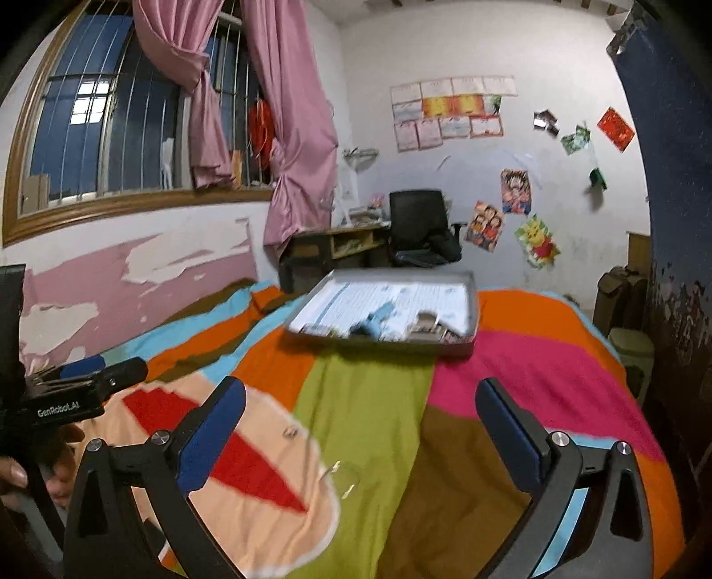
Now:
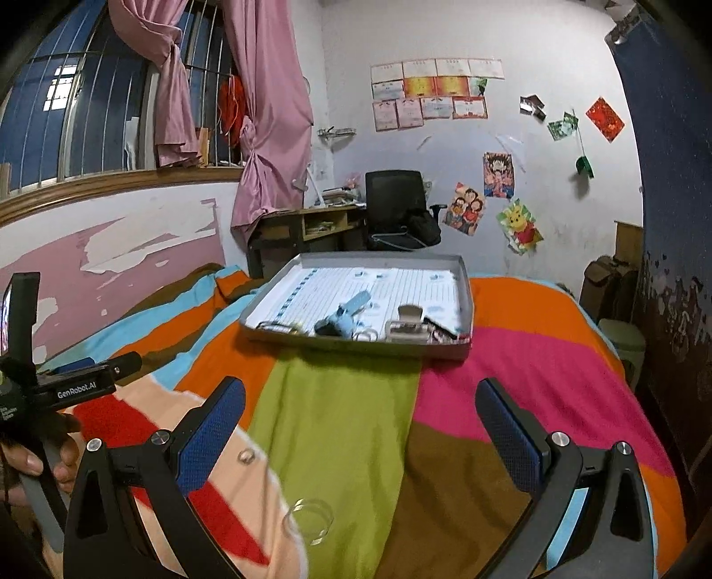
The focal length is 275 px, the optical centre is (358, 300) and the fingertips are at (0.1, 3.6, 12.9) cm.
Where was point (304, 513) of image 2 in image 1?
[339, 472]
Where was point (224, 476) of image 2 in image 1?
[271, 447]
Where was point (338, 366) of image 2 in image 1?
[368, 362]
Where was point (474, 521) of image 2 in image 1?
[476, 481]
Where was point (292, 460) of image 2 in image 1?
[329, 434]
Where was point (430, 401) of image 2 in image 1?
[442, 388]
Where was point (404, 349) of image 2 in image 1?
[421, 348]
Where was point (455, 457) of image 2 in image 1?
[461, 433]
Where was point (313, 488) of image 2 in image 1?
[346, 455]
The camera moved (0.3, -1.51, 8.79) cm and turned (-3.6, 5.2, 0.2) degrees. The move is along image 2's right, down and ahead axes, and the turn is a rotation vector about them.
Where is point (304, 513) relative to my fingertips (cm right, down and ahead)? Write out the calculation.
In image 1: (339, 472)
Lens distortion: too large to triangulate
Depth ≈ 20.0 cm
Right of the camera ≈ -5.2 cm
Down from the camera ≈ 20.4 cm
From the fingertips = (right, down, depth) - fingertips = (-5.2, 20.4, 20.0) - (0.1, 3.6, 12.9) = (-5.3, 16.8, 7.1) cm
Is that point where the fingertips would close? no
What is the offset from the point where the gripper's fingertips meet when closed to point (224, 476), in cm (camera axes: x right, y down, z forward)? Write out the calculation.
In image 1: (271, 447)
Lens distortion: too large to triangulate
Depth ≈ 23.1 cm
Right of the camera ≈ -14.8 cm
Down from the camera ≈ 19.4 cm
From the fingertips = (right, down, depth) - fingertips = (-14.8, 19.4, 23.1) - (0.1, 3.6, 12.9) = (-14.9, 15.8, 10.2) cm
Is that point where the fingertips would close? no
